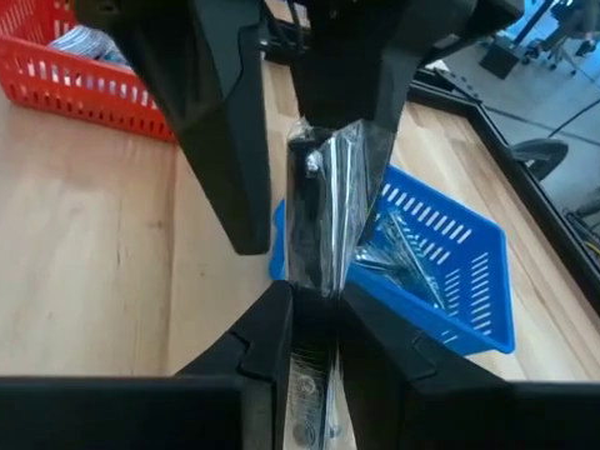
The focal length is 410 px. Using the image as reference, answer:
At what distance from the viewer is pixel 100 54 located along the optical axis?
0.30m

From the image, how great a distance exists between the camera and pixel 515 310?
34.0 centimetres

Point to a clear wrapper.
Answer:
(330,199)

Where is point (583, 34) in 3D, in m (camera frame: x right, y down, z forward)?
(2.459, -1.657, 3.599)

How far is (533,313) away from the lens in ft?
1.14

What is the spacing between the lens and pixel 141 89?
26.4cm

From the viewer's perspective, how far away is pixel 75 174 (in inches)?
10.02

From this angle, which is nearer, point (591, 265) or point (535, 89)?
point (591, 265)

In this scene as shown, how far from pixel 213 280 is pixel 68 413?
216 millimetres

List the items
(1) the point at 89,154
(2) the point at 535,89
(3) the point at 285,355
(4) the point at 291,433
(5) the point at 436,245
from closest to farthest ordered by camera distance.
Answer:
1. (3) the point at 285,355
2. (4) the point at 291,433
3. (1) the point at 89,154
4. (5) the point at 436,245
5. (2) the point at 535,89

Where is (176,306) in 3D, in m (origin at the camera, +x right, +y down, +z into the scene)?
(-0.069, 0.046, 0.225)

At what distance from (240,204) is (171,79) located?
38 millimetres

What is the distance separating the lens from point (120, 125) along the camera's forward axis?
0.951ft

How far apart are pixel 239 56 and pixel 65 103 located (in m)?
0.23

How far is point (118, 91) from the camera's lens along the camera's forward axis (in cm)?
26.5

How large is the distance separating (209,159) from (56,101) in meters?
0.23

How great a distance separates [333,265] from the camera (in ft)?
0.33

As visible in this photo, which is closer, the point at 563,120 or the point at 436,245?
the point at 436,245
